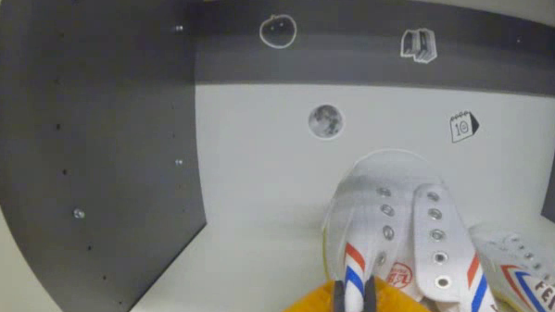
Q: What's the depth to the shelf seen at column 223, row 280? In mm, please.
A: About 286 millimetres from the camera.
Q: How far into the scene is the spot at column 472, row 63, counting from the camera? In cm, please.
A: Estimated at 31.2 centimetres.
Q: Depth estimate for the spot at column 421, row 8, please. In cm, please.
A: Approximately 30.4 centimetres.
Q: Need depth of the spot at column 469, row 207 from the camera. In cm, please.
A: Looks like 36.7 centimetres.
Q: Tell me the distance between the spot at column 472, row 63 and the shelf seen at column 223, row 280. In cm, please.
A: I get 42.7 centimetres.
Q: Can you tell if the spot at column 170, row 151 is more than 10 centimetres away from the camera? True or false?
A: True
